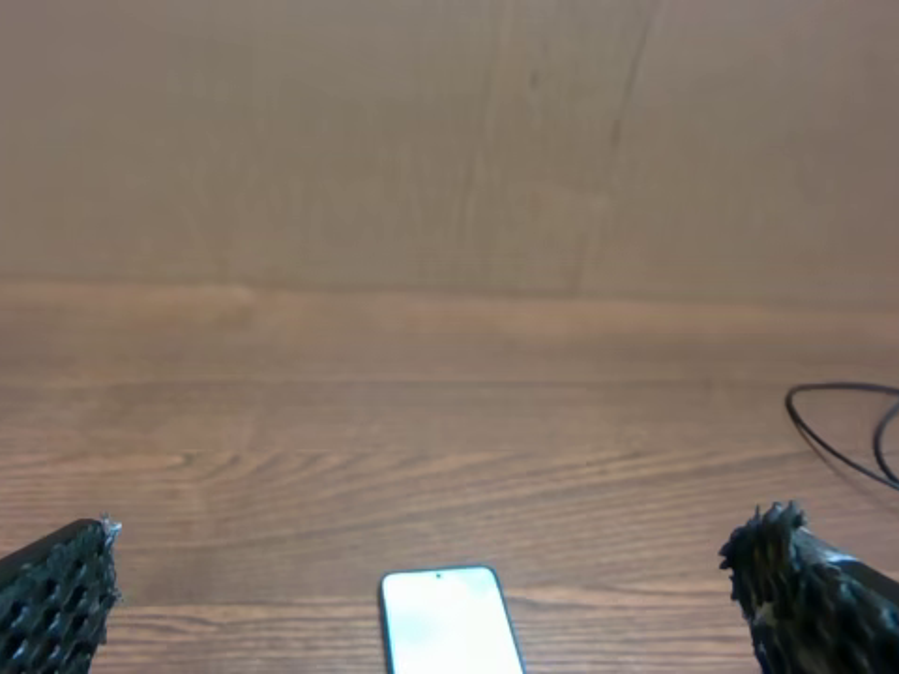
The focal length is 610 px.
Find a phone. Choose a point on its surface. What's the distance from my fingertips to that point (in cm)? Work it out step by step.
Where the fingertips would meet: pixel (401, 553), depth ≈ 9.5 cm
Phone: pixel (446, 618), depth ≈ 36.5 cm
Ahead = object depth - fingertip depth = 36.5 - 9.5 = 27.0 cm
Right of the fingertips ≈ 2.4 cm
Down from the fingertips ≈ 13.5 cm
Total distance = √(ahead² + right² + down²) = √(27.0² + 2.4² + 13.5²) = 30.3 cm
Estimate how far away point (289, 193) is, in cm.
61.3
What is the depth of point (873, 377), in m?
0.636
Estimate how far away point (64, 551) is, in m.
0.084
